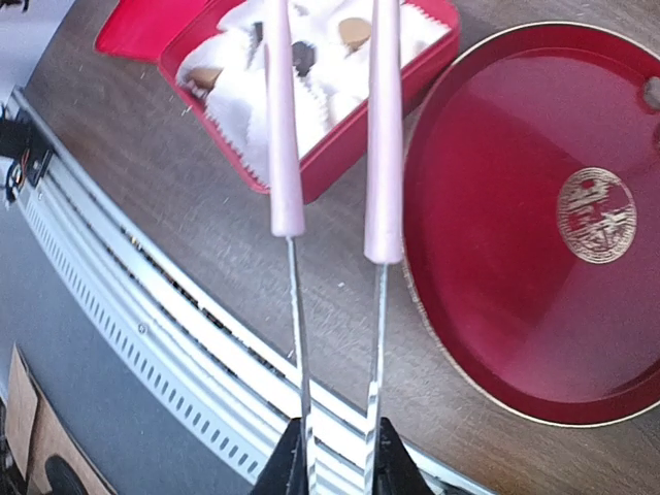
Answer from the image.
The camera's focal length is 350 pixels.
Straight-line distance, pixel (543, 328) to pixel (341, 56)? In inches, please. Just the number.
10.0

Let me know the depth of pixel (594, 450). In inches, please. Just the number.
7.6

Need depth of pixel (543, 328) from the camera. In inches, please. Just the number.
8.4

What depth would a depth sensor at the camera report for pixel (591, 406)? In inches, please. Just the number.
7.5

